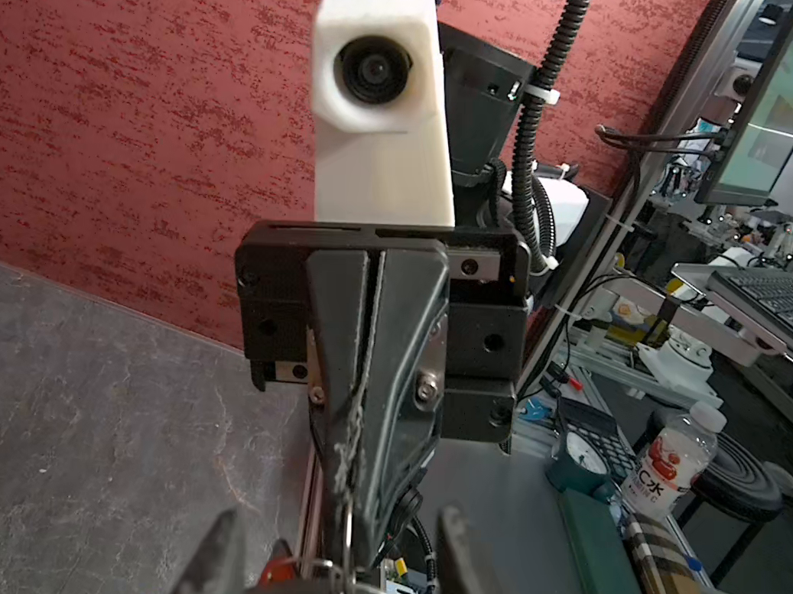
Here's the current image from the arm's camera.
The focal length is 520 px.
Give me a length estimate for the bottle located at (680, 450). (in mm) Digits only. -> 179
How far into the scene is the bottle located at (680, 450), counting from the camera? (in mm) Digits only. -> 727
